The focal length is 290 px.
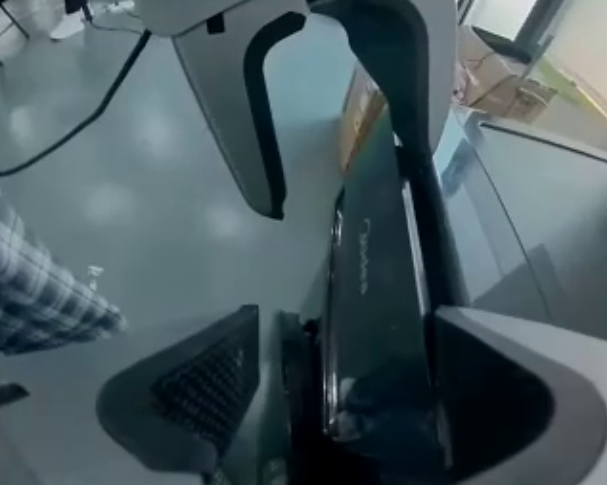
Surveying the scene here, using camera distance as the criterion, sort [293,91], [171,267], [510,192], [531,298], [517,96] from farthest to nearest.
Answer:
[293,91], [171,267], [517,96], [510,192], [531,298]

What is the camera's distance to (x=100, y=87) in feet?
4.563

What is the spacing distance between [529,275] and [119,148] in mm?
1551

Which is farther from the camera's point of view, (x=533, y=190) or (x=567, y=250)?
(x=533, y=190)

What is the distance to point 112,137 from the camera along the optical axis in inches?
49.53

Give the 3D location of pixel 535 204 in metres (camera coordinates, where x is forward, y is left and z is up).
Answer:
(0.149, -0.146, 0.018)

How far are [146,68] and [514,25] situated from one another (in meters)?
2.381

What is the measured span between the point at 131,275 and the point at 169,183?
42.4 centimetres

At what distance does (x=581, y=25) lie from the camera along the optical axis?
71.7cm

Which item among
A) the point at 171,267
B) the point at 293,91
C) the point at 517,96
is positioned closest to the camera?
the point at 517,96

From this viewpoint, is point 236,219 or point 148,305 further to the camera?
point 236,219

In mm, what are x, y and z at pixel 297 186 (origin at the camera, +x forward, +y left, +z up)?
(1307, 29, 251)

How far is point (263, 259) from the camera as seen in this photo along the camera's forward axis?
3.622 ft

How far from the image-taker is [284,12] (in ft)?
0.269

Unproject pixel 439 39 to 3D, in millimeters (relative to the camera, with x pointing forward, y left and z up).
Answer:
(90, -55, 81)

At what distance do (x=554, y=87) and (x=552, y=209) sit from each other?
1.249 meters

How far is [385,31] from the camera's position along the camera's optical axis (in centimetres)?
10.0

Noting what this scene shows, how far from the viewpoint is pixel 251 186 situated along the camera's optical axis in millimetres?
125

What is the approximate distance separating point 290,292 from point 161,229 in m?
0.546

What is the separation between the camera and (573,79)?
0.848 metres

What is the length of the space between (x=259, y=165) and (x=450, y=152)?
0.395 feet

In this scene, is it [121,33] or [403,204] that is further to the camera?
[121,33]

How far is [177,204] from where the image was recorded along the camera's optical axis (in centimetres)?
115.8
